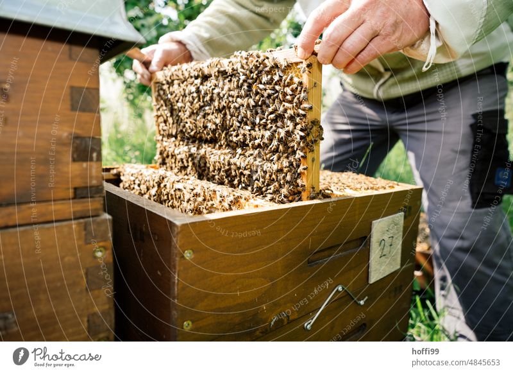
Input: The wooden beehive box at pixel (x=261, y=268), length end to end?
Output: 16.4 inches
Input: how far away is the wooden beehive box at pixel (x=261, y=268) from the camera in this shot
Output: 26.3 inches
